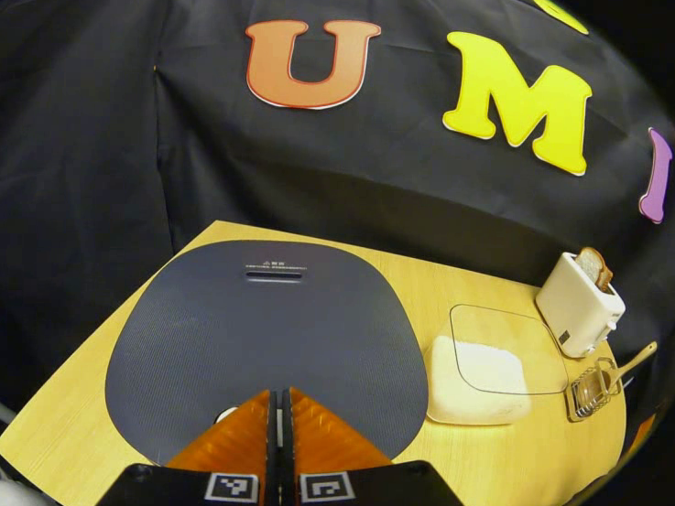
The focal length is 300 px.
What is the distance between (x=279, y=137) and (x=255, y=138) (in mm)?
58

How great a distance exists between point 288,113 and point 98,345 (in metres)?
0.626

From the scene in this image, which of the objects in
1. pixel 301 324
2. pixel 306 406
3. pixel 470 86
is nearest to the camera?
pixel 306 406

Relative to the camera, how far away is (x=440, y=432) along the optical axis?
287mm

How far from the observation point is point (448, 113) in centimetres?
49.2

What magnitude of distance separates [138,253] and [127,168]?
319 mm

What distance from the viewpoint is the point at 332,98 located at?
1.757 ft

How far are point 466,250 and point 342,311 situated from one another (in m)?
0.547

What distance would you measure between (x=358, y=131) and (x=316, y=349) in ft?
1.742

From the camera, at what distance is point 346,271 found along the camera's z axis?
0.247 m

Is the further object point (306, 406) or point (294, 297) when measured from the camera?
point (294, 297)

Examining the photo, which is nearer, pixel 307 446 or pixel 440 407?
pixel 307 446

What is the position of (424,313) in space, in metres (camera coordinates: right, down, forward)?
(0.162, 0.121, 0.505)

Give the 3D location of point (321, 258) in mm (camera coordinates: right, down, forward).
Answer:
(-14, 5, 256)

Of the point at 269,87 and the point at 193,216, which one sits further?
the point at 193,216

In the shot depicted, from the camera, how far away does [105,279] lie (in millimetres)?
707

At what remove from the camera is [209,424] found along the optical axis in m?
0.109

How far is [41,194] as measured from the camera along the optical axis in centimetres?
44.6

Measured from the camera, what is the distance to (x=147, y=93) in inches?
22.02

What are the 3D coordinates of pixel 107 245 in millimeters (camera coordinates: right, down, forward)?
(-681, -40, 672)

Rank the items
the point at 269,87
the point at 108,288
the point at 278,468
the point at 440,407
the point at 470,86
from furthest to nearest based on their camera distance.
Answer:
the point at 108,288, the point at 269,87, the point at 470,86, the point at 440,407, the point at 278,468

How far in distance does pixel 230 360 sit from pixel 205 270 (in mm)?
98

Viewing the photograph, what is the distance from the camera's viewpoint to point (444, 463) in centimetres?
24.6
